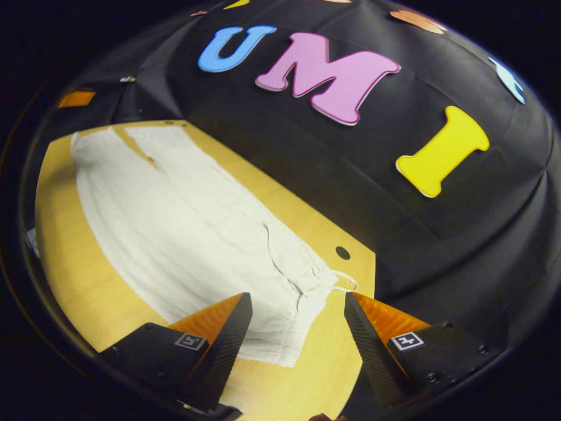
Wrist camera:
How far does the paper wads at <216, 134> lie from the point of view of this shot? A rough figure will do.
The camera can't see the paper wads from here.
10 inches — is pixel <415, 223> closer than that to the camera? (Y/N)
N
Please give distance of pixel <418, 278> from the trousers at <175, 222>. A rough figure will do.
30 inches
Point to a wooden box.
I'd need a view that shows the wooden box, and this one doesn't.
